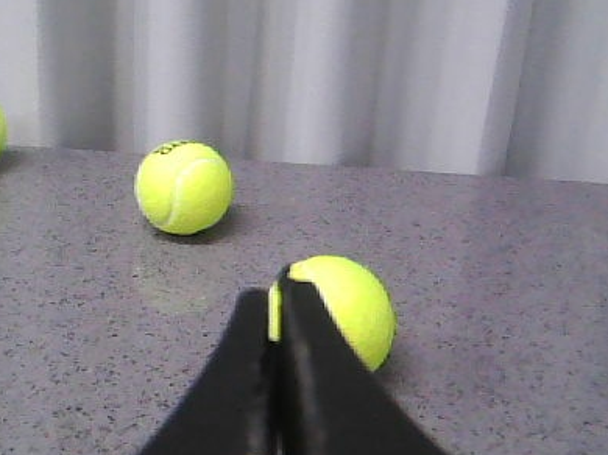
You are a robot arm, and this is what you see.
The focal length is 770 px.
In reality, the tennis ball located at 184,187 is 68mm wide.
